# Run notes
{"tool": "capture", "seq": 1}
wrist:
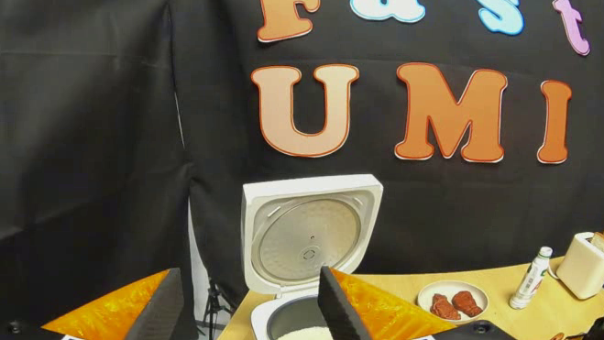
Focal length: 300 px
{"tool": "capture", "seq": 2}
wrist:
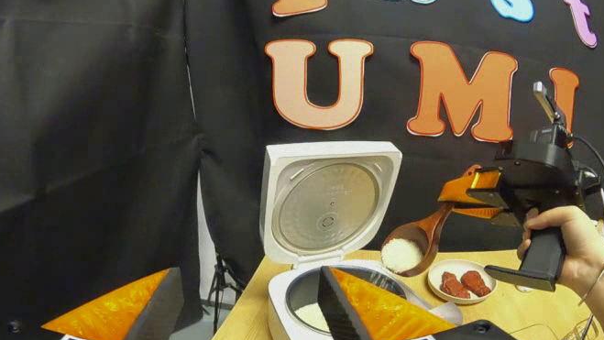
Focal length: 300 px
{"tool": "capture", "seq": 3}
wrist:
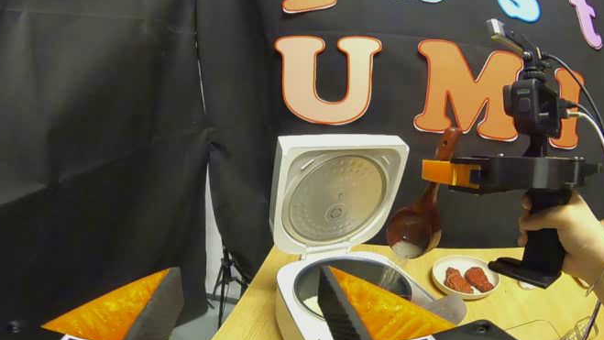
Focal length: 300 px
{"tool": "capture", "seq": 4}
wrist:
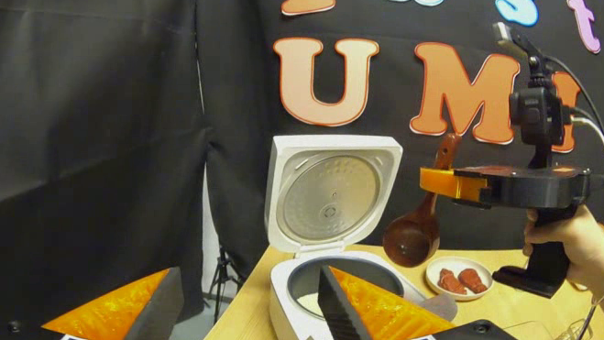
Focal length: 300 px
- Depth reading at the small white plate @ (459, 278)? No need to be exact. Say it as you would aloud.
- Twenty-five inches.
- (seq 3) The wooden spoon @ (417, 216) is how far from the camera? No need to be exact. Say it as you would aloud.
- Sixteen inches.
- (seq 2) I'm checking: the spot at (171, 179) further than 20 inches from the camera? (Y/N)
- Y.
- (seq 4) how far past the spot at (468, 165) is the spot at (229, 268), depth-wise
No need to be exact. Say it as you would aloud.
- Eighteen inches.
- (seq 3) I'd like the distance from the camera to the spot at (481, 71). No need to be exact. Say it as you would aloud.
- Twenty-seven inches.
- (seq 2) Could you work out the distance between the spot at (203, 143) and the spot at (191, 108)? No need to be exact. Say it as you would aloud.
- Six inches.
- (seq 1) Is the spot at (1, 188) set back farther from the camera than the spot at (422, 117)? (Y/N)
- N.
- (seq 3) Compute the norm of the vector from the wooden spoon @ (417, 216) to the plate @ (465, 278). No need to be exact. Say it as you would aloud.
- Seventeen inches.
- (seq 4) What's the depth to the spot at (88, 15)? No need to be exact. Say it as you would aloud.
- Seventeen inches.
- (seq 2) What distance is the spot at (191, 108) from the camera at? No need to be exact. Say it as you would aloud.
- Thirty-seven inches.
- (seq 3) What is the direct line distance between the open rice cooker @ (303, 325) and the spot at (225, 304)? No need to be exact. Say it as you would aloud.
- Forty-eight inches.
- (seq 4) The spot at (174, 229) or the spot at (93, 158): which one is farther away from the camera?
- The spot at (174, 229).
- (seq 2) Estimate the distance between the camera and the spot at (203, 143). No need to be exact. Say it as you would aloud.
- Thirty-nine inches.
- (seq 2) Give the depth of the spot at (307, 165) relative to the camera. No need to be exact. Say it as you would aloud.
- Seventeen inches.
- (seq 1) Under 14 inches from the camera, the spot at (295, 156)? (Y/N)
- N.
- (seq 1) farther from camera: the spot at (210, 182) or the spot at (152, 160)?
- The spot at (210, 182).
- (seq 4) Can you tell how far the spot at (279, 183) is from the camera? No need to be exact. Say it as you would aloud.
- Eighteen inches.
